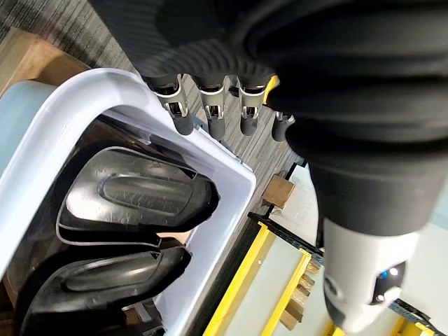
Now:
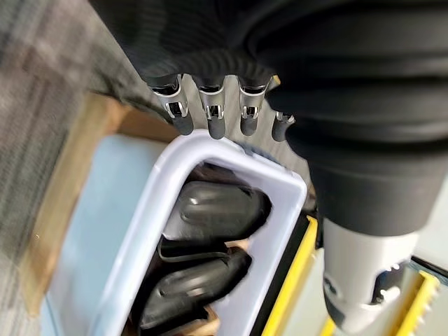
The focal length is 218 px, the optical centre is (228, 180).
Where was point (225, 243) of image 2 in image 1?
[158, 234]
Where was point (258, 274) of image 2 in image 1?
[196, 274]
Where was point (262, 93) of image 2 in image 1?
on the gripper
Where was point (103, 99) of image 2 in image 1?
[26, 39]
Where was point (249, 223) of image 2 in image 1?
[191, 215]
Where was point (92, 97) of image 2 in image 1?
[13, 37]
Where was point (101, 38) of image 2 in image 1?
out of view
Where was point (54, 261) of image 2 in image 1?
out of view
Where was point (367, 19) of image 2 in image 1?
on the gripper
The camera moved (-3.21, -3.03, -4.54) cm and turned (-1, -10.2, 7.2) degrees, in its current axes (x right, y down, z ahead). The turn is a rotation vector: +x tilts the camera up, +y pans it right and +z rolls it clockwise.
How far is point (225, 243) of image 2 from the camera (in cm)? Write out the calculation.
In image 1: (158, 234)
Lens distortion: small
With the camera's turn undone = (158, 234) rotated by (1, 10.2, -7.2) degrees = (206, 234)
Parallax in x = 206 - 225 = -19 px
Pixels from centre = 206 - 228 = -22 px
Depth = (focal length * move right - pixels from centre * move ahead) / parallax = (218 * (-3.21) - (-22) * (-4.54)) / (-19) = (-699.78 - 99.88) / (-19) = -799.66 / (-19) = 42.1 cm
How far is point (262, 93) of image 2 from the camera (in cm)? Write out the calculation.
In image 1: it moves with the camera, so can't triangulate
Depth by eye: about 13.2 cm
